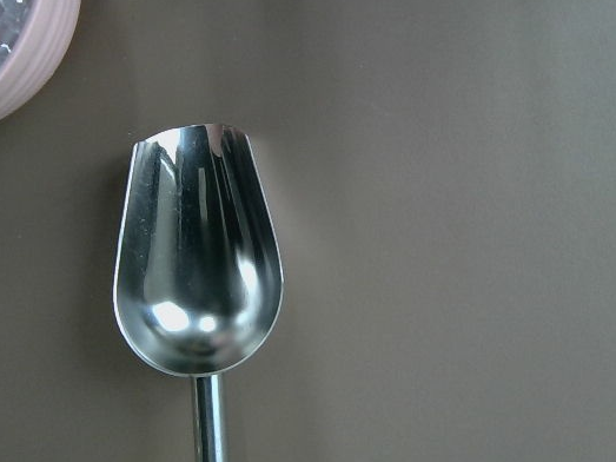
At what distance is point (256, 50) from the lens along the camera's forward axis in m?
0.333

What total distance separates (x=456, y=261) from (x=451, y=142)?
7.2 centimetres

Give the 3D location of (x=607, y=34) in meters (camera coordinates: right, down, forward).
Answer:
(0.174, -0.114, 0.317)

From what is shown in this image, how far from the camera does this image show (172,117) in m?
0.340

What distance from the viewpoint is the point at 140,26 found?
33.8 centimetres

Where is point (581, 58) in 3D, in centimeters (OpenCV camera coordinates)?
(16.0, -10.1, 31.8)

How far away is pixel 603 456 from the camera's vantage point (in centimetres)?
33.2

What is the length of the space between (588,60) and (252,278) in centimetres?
23.5

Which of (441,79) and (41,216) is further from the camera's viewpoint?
(41,216)

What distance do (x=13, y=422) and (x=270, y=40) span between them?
0.300m

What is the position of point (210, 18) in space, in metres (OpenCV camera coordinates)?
(-0.061, -0.132, 0.334)

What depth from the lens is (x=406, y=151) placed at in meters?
0.330

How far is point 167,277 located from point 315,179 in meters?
0.107

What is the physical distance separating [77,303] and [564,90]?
32.9cm

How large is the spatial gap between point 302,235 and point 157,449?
0.168 meters

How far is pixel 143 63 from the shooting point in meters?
0.339

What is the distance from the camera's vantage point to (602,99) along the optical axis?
1.047 ft

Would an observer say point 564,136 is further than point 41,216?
No

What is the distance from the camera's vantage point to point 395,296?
336mm

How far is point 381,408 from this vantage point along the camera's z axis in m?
0.341

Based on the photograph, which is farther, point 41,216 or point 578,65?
point 41,216
